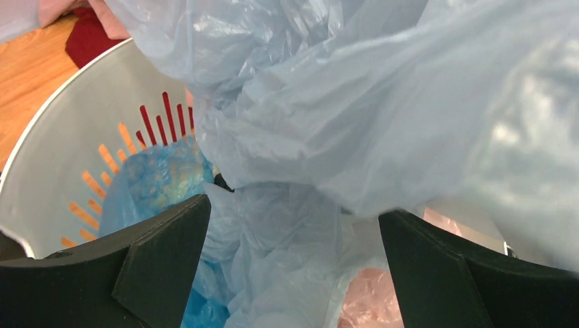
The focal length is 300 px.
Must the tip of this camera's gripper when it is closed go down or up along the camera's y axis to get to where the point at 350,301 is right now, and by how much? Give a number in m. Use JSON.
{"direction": "down", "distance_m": 0.100}

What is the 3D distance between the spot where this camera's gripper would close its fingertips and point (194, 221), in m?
0.05

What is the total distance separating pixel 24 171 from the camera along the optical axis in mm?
169

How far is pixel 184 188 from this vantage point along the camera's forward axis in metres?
0.37

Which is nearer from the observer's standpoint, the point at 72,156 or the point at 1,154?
the point at 72,156

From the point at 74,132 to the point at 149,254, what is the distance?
175mm

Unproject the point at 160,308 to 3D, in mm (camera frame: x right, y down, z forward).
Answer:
(-45, 47, 97)

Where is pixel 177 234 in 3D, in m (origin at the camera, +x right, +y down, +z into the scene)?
(-0.043, 0.025, 0.108)

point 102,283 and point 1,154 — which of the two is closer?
point 102,283

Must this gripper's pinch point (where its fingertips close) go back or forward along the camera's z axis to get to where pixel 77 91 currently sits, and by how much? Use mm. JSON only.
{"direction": "forward", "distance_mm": 54}

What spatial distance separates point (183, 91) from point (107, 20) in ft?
1.45

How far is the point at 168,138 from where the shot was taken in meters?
0.34

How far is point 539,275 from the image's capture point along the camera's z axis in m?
0.06

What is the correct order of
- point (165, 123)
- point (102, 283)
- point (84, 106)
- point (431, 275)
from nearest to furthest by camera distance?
point (102, 283) < point (431, 275) < point (84, 106) < point (165, 123)

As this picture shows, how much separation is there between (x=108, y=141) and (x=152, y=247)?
20.7 cm

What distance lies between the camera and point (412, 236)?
105 mm

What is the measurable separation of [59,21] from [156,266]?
29.21 inches

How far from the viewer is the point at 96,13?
0.58 meters

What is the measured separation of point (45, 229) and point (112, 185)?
0.301 feet

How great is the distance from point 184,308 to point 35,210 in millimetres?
132

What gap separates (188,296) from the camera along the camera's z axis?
122 mm

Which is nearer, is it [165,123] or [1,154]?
[165,123]

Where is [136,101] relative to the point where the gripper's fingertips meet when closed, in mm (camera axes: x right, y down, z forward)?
(-143, -78, 116)

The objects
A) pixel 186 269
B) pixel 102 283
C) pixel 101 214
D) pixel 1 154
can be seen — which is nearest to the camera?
pixel 102 283

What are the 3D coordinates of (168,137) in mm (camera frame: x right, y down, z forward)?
(-144, -34, 335)

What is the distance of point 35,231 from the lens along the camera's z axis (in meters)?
0.17

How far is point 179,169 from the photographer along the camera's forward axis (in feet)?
1.15
